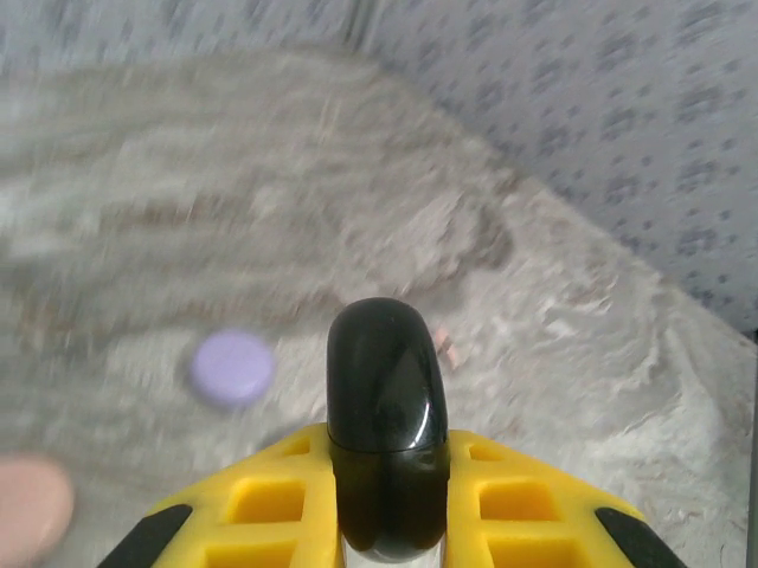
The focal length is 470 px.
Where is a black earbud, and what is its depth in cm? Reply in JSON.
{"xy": [385, 393], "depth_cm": 7.3}
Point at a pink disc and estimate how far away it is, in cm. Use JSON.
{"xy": [36, 485], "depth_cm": 20.6}
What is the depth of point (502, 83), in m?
0.666
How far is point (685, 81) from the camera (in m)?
0.543
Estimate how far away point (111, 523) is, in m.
0.222
